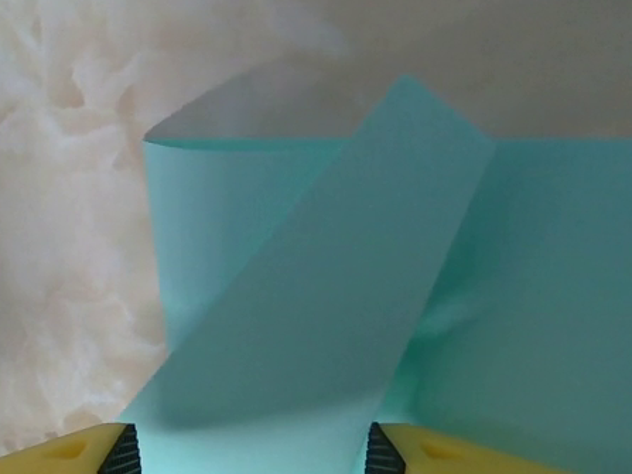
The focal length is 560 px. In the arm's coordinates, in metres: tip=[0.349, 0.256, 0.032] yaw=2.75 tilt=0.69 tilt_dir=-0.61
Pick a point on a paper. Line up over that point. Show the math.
Paper: at (335, 304)
Where the gripper would land: (290, 419)
Gap right in the picture ≈ 0.005 m
Gap up in the picture ≈ 0.023 m
Picture right, in the arm's axes = (cos(yaw), sin(yaw)) = (cos(2.75), sin(2.75)) = (-0.924, 0.382)
Picture up, in the arm's axes = (-sin(yaw), cos(yaw)) = (-0.382, -0.924)
Move = gap right · picture right + gap up · picture up = 0.005 · (-0.924, 0.382) + 0.023 · (-0.382, -0.924) = (-0.013, -0.019) m
New position = tip + move = (0.349, 0.256) + (-0.013, -0.019) = (0.336, 0.237) m
Distance to move = √((-0.013)² + (-0.019)²) = 0.023 m
Lined up to begin with (within 0.02 m)? 0.023 ≥ 0.02, so no
